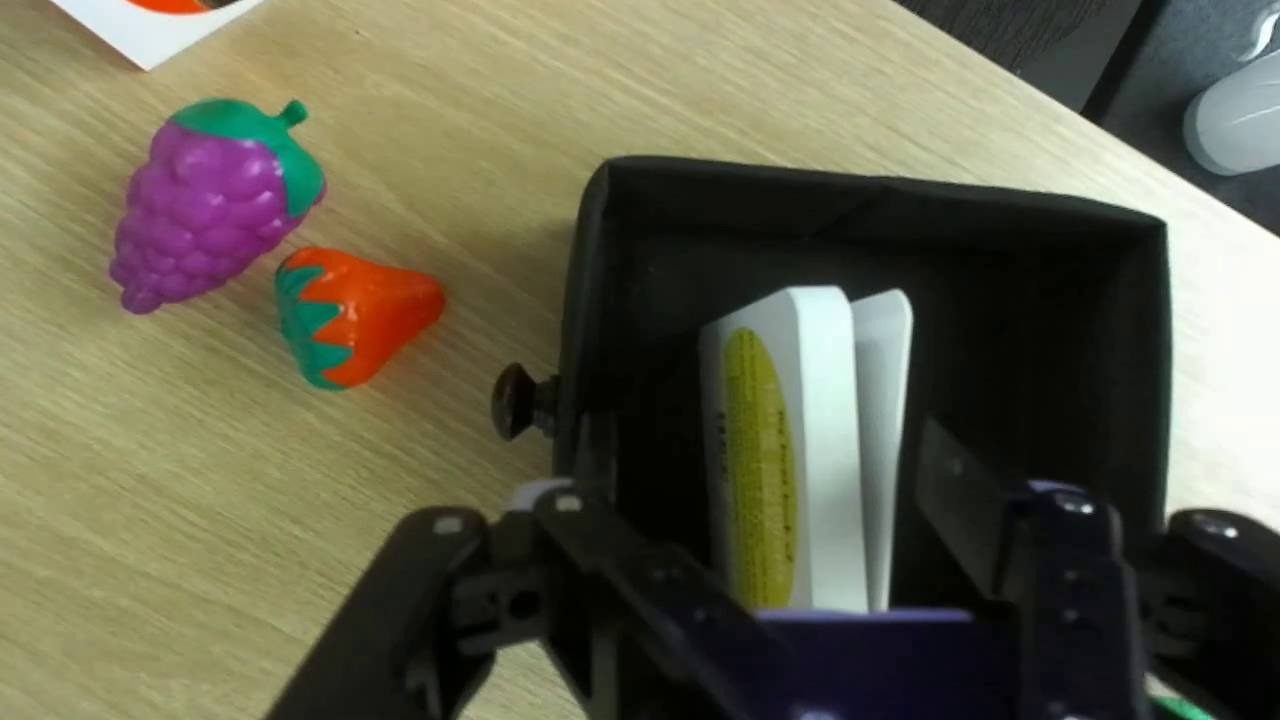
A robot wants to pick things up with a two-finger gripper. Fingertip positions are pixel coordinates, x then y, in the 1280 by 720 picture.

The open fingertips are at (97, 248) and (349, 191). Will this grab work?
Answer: Yes

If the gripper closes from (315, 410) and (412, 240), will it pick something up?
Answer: Yes

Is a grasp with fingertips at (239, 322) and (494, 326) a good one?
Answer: Yes

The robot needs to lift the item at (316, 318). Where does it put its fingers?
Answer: [[331, 422], [394, 230]]

